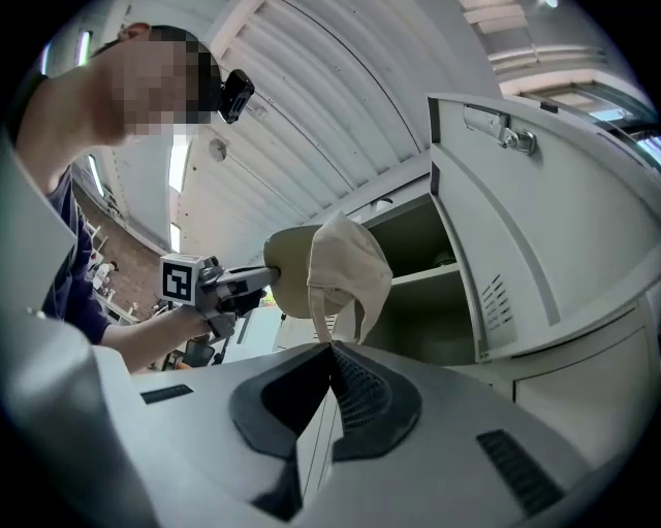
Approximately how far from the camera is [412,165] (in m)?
1.095

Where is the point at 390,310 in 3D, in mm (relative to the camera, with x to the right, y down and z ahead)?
(219, 169, 549)

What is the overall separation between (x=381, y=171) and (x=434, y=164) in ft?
4.044

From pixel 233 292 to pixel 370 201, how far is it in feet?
4.766

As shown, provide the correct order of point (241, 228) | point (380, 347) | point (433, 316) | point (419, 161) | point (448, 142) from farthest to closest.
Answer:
point (241, 228) → point (419, 161) → point (433, 316) → point (380, 347) → point (448, 142)

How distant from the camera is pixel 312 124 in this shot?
1046 mm

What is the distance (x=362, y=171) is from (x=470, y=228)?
55.97 inches

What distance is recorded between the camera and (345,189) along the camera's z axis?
1.540m

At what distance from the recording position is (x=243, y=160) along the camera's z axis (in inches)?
53.66

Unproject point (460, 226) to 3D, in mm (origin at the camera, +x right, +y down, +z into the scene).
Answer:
(254, -78, 254)

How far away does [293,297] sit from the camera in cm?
26.6

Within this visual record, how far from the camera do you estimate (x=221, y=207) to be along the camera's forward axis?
1975 millimetres

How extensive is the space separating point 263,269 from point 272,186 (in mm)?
1745

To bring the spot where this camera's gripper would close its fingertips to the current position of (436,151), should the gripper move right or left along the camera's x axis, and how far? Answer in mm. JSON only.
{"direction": "right", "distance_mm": 234}

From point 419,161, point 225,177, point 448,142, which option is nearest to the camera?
point 448,142

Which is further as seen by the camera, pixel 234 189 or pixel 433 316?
pixel 234 189

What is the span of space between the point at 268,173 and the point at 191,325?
5.764 feet

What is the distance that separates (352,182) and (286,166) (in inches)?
27.33

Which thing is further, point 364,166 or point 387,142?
point 364,166

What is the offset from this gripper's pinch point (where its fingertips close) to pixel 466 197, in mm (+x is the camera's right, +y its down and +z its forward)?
(229, -166, 93)

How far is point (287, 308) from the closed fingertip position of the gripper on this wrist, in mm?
177

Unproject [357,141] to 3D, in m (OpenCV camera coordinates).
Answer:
(0.224, -1.068, 1.133)

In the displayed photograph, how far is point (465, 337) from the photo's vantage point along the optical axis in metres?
0.427

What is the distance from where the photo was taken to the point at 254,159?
135.2cm

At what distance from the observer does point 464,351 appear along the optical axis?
40.8 centimetres

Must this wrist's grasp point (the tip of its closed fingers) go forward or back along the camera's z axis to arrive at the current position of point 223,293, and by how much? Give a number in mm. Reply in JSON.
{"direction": "forward", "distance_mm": 112}

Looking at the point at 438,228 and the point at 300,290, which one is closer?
the point at 300,290
